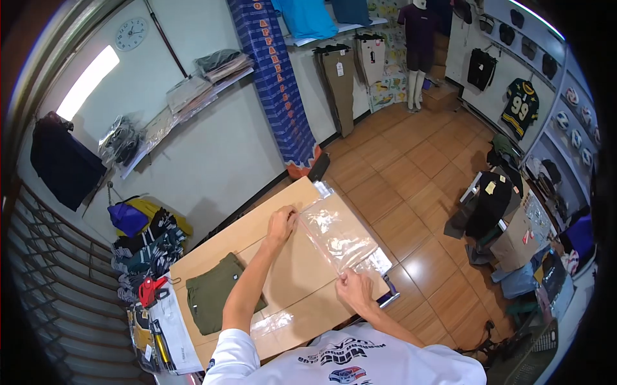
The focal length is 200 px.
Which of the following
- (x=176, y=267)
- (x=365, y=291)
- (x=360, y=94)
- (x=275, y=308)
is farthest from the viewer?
(x=360, y=94)

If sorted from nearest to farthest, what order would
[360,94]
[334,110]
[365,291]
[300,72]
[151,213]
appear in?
[365,291] < [151,213] < [300,72] < [334,110] < [360,94]

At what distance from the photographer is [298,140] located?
1633 mm

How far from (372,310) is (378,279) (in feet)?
0.390

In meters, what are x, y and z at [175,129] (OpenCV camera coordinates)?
(-0.986, -0.516, 1.205)

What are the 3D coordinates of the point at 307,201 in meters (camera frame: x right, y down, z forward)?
(0.010, 0.014, 0.698)

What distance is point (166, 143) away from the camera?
1217 millimetres

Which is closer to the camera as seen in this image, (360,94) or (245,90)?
(245,90)

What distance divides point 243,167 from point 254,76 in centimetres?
85.9

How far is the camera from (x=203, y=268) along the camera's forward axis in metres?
0.640

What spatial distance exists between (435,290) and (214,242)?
1.542 metres

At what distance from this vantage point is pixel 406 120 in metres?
1.988

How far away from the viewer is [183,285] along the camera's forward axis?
2.073ft

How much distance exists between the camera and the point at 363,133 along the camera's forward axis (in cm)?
199.6

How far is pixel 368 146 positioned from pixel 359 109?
0.492 meters

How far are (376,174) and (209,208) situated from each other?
64.96 inches

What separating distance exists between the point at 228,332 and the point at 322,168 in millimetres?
1714

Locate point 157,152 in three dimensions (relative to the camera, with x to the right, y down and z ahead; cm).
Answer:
(-115.0, -35.1, 119.0)

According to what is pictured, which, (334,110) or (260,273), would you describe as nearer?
(260,273)

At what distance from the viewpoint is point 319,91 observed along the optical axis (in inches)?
67.18

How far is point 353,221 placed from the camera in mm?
620

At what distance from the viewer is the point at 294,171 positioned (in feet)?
5.618
